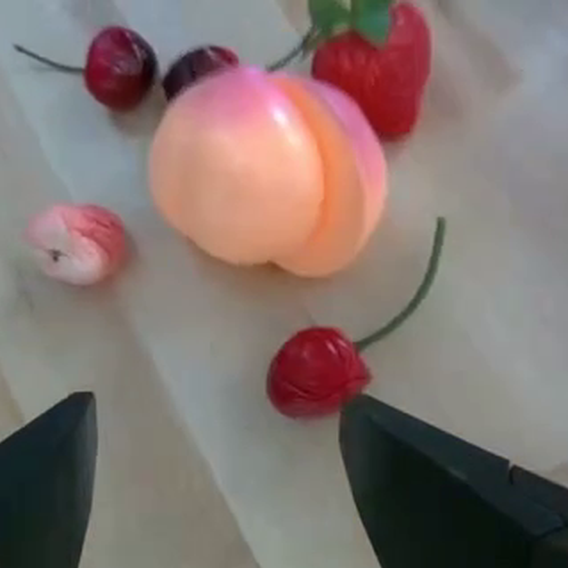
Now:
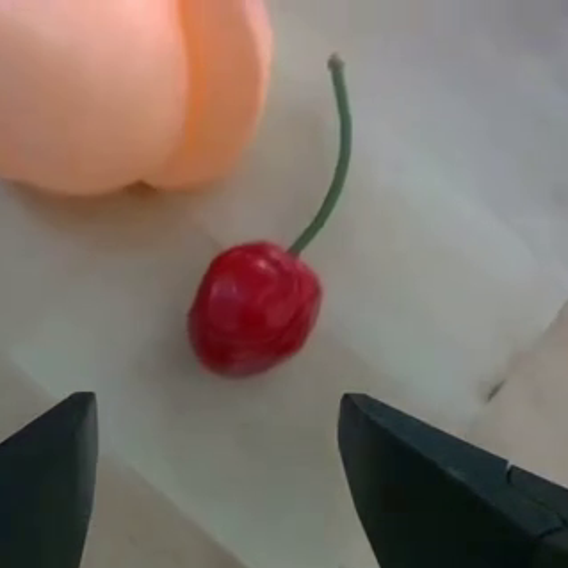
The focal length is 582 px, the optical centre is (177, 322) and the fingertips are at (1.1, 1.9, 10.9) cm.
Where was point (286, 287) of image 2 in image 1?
[340, 366]
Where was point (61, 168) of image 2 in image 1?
[220, 241]
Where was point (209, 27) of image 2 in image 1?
[340, 181]
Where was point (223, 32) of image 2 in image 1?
[348, 187]
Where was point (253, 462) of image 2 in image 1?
[282, 480]
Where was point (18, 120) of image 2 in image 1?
[204, 207]
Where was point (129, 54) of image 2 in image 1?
[284, 185]
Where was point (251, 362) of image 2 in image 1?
[303, 408]
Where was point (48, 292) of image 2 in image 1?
[188, 316]
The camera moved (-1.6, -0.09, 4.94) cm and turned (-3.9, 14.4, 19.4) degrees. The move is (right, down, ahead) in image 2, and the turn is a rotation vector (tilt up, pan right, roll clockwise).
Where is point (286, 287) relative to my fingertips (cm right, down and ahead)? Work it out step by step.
Same point in image 1: (340, 366)
Lens distortion: small
Without the rotation = (340, 366) rotated by (3.9, -14.4, -19.4) degrees = (191, 296)
Parallax in x = 191 − 286 = -95 px
Pixels from centre = 191 − 177 = 14 px
Depth = (focal length × move right − pixels from centre × move ahead) ÷ parallax = (582 × (-1.6) − 14 × 4.94) ÷ (-95) = (-931.2 − 69.16) ÷ (-95) = -1000.36 ÷ (-95) = 10.5 cm
Right of the camera = (x − centre x) × depth ÷ focal length = (286 − 177) × 10.5 ÷ 582 = 2.0 cm
Down from the camera = (y − centre y) × depth ÷ focal length = (287 − 322) × 10.5 ÷ 582 = -0.6 cm
Offset = (right, down, depth) − fingertips = (2.0, -0.6, 10.5) − (1.1, 1.9, 10.9) = (0.9, -2.5, -0.4) cm
Between the fingers? no
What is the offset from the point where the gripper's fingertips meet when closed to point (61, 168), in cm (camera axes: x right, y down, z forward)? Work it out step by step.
Same point in image 1: (220, 241)
Lens distortion: small
Without the rotation = (220, 241) rotated by (3.9, -14.4, -19.4) degrees = (37, 214)
Parallax in y = 214 − 168 = 46 px
Pixels from centre = 214 − 322 = -108 px
Depth = (focal length × move down − pixels from centre × move ahead) ÷ parallax = (582 × (-0.09) − (-108) × 4.94) ÷ 46 = (-52.38 − (-533.52)) ÷ 46 = 481.14 ÷ 46 = 10.5 cm
Right of the camera = (x − centre x) × depth ÷ focal length = (61 − 177) × 10.5 ÷ 582 = -2.1 cm
Down from the camera = (y − centre y) × depth ÷ focal length = (168 − 322) × 10.5 ÷ 582 = -2.8 cm
Offset = (right, down, depth) − fingertips = (-2.1, -2.8, 10.5) − (1.1, 1.9, 10.9) = (-3.2, -4.7, -0.4) cm
Between the fingers? no
